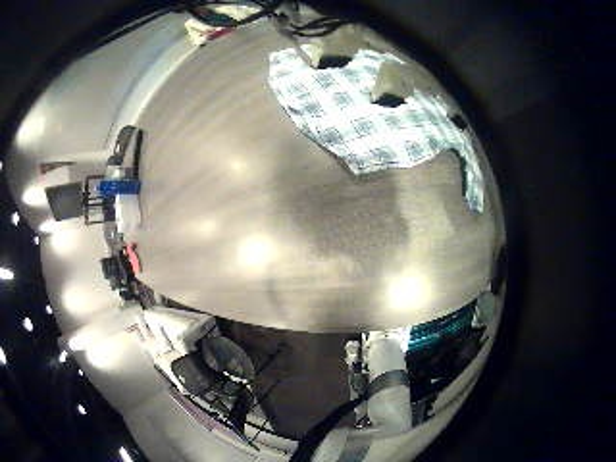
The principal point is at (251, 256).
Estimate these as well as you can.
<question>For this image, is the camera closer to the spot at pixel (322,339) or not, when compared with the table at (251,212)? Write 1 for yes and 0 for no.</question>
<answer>0</answer>
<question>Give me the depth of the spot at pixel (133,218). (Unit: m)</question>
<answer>approximately 0.579 metres</answer>
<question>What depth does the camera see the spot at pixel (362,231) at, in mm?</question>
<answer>approximately 187 millimetres</answer>
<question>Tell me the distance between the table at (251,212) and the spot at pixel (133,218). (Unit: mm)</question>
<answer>approximately 658 millimetres</answer>
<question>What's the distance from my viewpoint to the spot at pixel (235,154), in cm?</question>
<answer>approximately 27.2 centimetres</answer>
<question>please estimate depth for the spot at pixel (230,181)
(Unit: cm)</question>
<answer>approximately 29.5 centimetres</answer>
